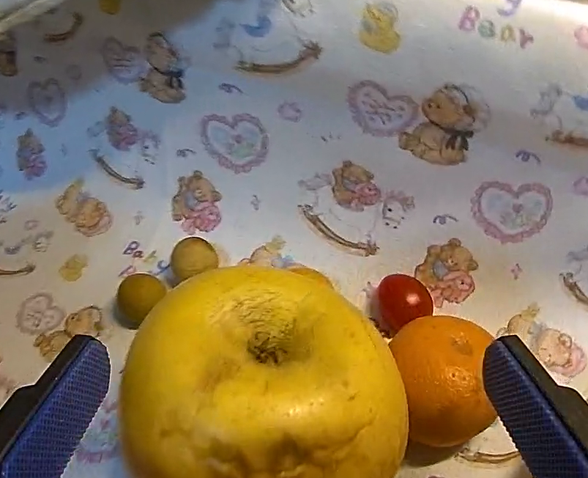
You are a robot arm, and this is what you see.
distance camera the red cherry tomato at (404, 300)
(A) 14.5 inches (B) 7.5 inches (C) 55.1 inches (D) 28.3 inches
(B) 7.5 inches
3 inches — is the big yellow fruit at (263, 418) closer than that to the camera?
(A) Yes (B) No
(B) No
Depth to the surface at (54, 89), please.
(A) 9.0 inches (B) 5.1 inches (C) 2.9 inches (D) 16.0 inches
(A) 9.0 inches
In terms of depth, which comes first from the camera: the surface at (559, 349) or the surface at (78, 151)?
(A) the surface at (559, 349) (B) the surface at (78, 151)
(A) the surface at (559, 349)
I want to know how far the red cherry tomato at (404, 300) is from the surface at (358, 154).
(A) 4.0 inches (B) 2.6 inches
(B) 2.6 inches
